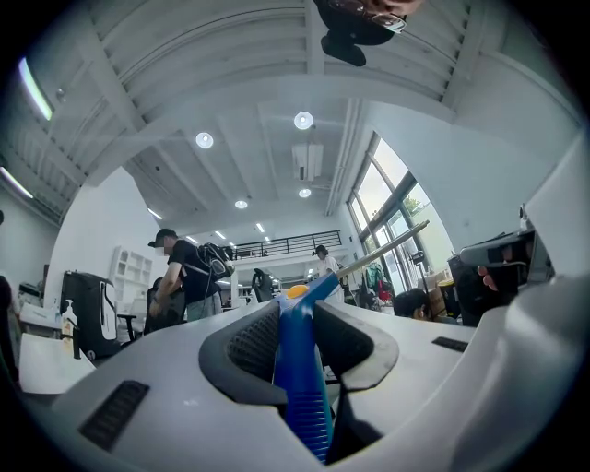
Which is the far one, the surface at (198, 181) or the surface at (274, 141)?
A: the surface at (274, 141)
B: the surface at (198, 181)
B
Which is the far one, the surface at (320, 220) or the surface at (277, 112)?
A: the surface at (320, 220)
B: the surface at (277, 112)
A
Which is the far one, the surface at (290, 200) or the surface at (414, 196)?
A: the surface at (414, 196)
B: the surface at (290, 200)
B
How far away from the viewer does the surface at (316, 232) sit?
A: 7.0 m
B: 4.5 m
A
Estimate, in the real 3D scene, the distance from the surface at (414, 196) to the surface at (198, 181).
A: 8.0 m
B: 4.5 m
A
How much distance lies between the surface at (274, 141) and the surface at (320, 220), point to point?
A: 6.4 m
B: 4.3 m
B
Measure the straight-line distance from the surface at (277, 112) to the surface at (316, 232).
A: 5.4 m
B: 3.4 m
A
